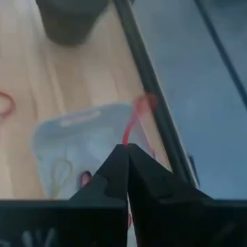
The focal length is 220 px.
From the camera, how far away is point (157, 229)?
0.062 meters

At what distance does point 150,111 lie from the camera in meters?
0.398

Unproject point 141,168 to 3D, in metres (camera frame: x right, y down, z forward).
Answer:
(0.006, 0.016, 0.080)

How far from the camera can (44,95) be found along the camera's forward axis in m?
0.343

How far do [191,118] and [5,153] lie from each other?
4.577ft

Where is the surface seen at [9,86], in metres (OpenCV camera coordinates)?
(-0.176, -0.057, 0.329)

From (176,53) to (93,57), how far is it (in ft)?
4.710

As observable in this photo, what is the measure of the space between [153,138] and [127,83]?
107mm

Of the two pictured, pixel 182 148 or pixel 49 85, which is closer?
pixel 49 85

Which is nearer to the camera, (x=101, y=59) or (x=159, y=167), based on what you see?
(x=159, y=167)

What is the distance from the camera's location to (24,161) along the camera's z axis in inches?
11.86

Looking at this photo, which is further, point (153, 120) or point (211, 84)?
point (211, 84)

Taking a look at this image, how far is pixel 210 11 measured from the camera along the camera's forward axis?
78.13 inches

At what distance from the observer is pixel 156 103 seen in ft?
1.337

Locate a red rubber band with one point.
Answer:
(137, 118)

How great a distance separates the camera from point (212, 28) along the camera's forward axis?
1920 millimetres

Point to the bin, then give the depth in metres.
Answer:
(81, 148), 0.331 metres

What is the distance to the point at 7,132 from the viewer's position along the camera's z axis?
306 millimetres

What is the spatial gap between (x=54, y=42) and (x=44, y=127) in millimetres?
197
